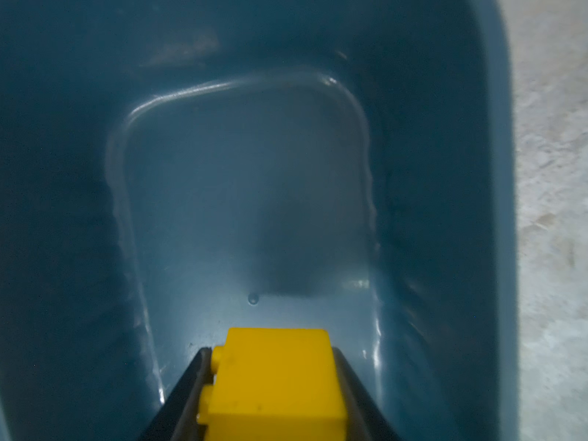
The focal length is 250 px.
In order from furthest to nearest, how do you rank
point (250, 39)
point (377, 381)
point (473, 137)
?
point (377, 381), point (250, 39), point (473, 137)

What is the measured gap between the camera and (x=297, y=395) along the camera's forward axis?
0.074 m

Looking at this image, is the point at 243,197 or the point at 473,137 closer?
the point at 473,137

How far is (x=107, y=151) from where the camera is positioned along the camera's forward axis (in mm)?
119

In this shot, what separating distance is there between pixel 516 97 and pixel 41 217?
21.5 centimetres

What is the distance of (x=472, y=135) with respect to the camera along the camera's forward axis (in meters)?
0.070

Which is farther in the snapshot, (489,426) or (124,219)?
(124,219)

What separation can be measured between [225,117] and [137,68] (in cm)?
4.1

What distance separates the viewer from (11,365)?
0.077 meters

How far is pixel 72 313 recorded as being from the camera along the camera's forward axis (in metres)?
0.099

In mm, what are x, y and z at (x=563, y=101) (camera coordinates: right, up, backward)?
(124, 52, -129)

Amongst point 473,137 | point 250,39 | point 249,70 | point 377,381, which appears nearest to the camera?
point 473,137

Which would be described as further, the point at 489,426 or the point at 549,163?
the point at 549,163

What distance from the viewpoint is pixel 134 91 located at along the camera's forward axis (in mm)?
112

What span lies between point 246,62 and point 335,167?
0.062 meters

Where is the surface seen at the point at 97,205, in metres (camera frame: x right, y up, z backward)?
(-0.100, 0.007, -0.117)

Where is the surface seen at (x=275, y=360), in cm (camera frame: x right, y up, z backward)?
(-0.7, -4.4, -8.3)

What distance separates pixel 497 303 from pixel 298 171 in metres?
0.089

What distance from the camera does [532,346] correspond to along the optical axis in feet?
0.470

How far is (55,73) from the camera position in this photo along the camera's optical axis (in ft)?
0.273

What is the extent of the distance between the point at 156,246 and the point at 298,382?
0.100m

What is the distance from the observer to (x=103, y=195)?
12.0 centimetres

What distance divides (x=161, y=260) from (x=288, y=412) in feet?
0.330
